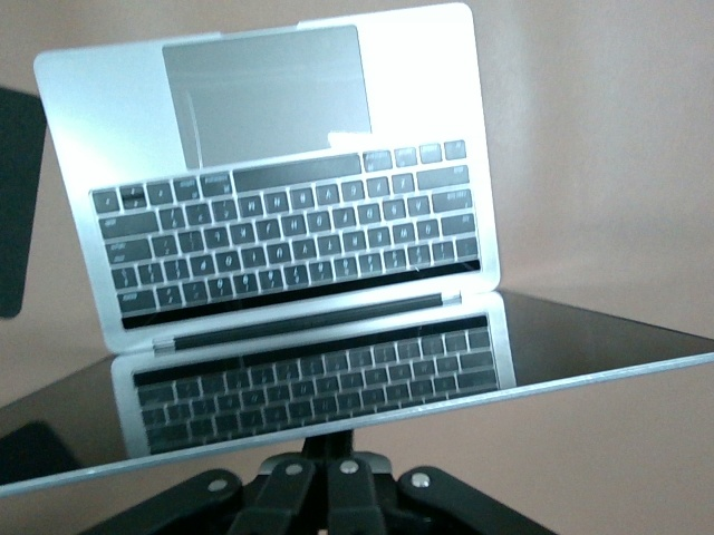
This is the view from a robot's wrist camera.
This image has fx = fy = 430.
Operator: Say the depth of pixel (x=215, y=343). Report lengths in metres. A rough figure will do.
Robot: 0.32 metres
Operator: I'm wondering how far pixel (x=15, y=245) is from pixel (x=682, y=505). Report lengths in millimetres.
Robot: 593 millimetres
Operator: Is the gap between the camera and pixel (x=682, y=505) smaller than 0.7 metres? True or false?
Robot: True
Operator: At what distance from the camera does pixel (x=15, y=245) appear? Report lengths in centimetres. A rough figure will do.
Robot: 31 centimetres
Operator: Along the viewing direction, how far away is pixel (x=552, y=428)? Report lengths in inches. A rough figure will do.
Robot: 14 inches
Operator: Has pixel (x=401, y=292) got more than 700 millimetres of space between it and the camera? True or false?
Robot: False
